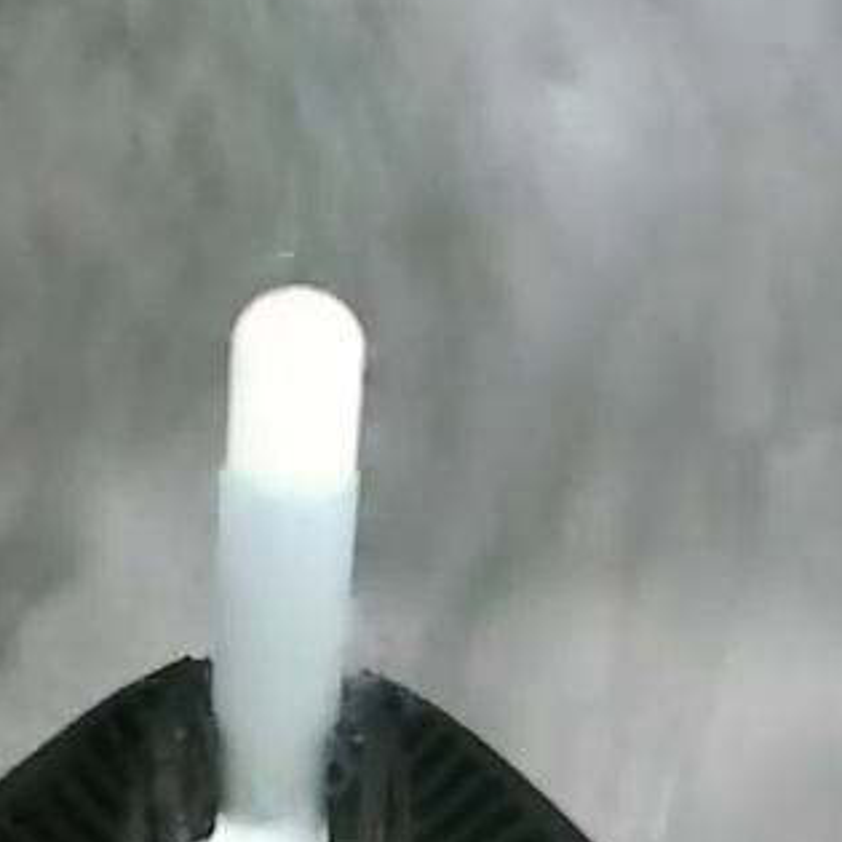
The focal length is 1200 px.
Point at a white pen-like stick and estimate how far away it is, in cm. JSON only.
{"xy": [298, 346], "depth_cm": 10.6}
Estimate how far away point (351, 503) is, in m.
0.117
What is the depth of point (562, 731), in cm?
16.1
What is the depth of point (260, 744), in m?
0.124
